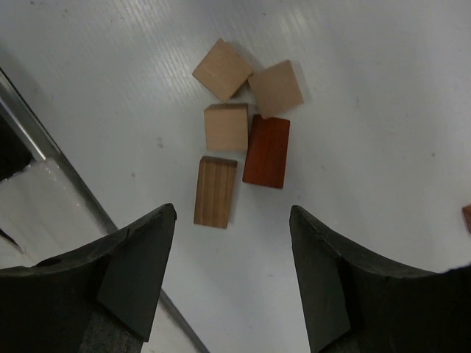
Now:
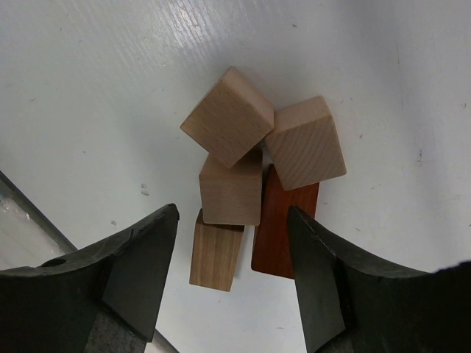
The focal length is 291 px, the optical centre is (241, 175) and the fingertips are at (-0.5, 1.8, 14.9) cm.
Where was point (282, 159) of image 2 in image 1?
[260, 93]
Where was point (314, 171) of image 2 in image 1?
[282, 101]
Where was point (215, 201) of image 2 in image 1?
[215, 132]
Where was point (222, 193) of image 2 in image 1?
[220, 124]
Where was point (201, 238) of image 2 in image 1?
[203, 176]
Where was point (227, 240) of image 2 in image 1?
[224, 175]
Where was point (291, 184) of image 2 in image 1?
[268, 113]
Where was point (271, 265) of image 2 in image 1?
[257, 178]
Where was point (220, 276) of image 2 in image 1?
[218, 213]
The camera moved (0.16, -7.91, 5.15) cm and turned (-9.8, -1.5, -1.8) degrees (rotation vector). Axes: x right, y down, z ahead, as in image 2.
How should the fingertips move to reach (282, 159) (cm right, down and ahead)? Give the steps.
In image 1: (260, 93)
Lens distortion: small
Without the rotation = (260, 93) rotated by (9.8, 1.5, 1.8) degrees = (273, 37)
Disparity in y = 37 − 159 = -122 px
Pixels from centre = 37 − 175 = -138 px
Depth = (focal length × move down − pixels from centre × move ahead) / disparity = (291 × (-7.91) − (-138) × 5.15) / (-122) = (-2301.81 − (-710.7)) / (-122) = -1591.11 / (-122) = 13.0 cm
Right of the camera = (x − centre x) × depth / focal length = (282 − 241) × 13.0 / 291 = 1.8 cm
Down from the camera = (y − centre y) × depth / focal length = (159 − 175) × 13.0 / 291 = -0.7 cm
Offset = (right, down, depth) − fingertips = (1.8, -0.7, 13.0) − (-0.5, 1.8, 14.9) = (2.3, -2.5, -1.9) cm
Between the fingers? no
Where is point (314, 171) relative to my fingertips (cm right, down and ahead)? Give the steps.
In image 1: (282, 101)
Lens distortion: small
Without the rotation = (282, 101) rotated by (9.8, 1.5, 1.8) degrees = (296, 46)
Disparity in y = 46 − 171 = -125 px
Pixels from centre = 46 − 175 = -129 px
Depth = (focal length × move down − pixels from centre × move ahead) / disparity = (291 × (-7.91) − (-129) × 5.15) / (-125) = (-2301.81 − (-664.35)) / (-125) = -1637.46 / (-125) = 13.1 cm
Right of the camera = (x − centre x) × depth / focal length = (314 − 241) × 13.1 / 291 = 3.3 cm
Down from the camera = (y − centre y) × depth / focal length = (171 − 175) × 13.1 / 291 = -0.2 cm
Offset = (right, down, depth) − fingertips = (3.3, -0.2, 13.1) − (-0.5, 1.8, 14.9) = (3.8, -2.0, -1.8) cm
Between the fingers? no
